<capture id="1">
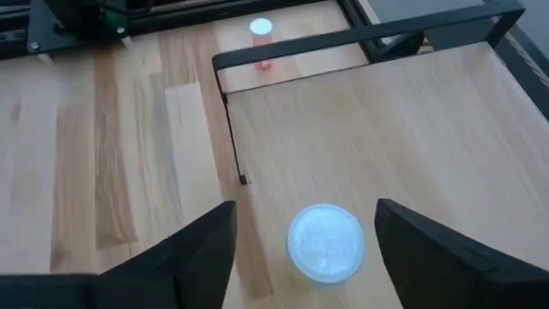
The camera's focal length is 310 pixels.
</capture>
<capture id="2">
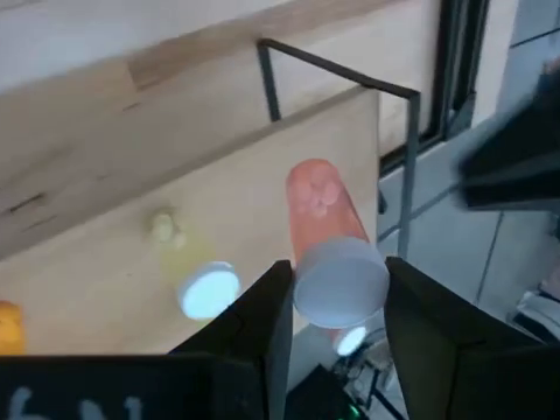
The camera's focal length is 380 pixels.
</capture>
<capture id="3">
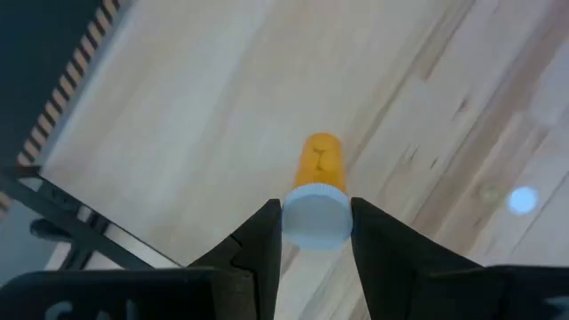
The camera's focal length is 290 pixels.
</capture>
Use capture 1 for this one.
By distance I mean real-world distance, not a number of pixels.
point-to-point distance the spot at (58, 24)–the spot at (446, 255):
502 millimeters
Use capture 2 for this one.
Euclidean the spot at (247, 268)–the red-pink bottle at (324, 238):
161 millimeters
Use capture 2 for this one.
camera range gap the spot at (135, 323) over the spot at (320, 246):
127 millimeters
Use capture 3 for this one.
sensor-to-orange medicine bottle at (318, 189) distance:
95 millimeters
